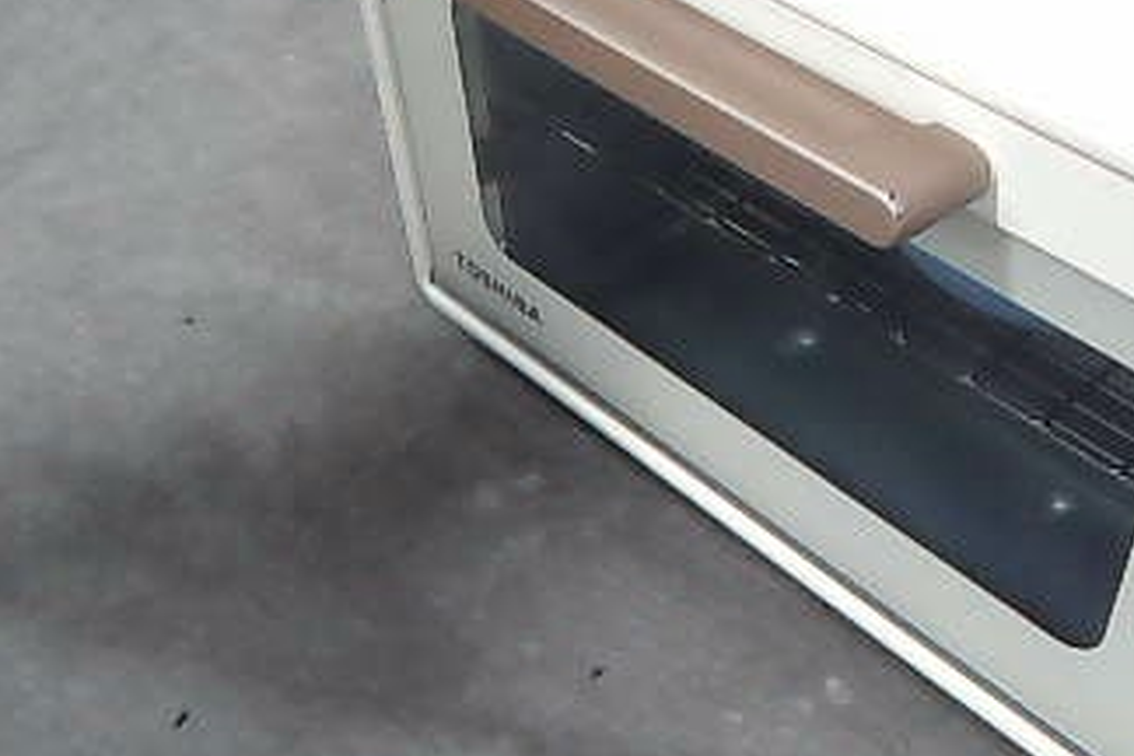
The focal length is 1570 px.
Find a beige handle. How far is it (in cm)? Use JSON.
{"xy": [880, 173], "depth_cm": 29.2}
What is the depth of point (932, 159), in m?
0.29
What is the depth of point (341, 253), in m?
0.59
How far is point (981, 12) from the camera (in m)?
0.30
